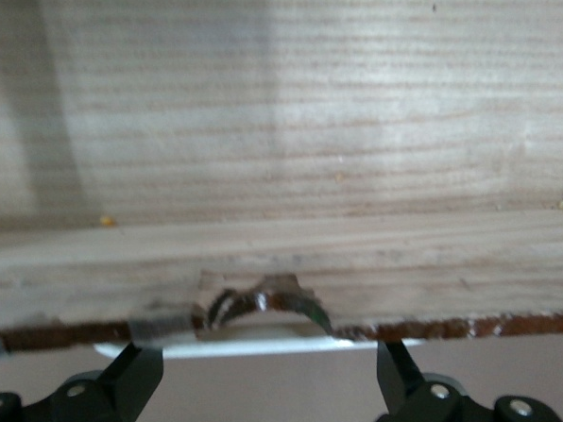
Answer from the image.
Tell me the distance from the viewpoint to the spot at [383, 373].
14.0 cm
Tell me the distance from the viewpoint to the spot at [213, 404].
34.0 cm
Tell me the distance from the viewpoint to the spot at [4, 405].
9.9 cm
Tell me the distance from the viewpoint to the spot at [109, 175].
17.0 cm
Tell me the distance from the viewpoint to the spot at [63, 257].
15.0 cm
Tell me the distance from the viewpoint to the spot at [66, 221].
17.5 cm
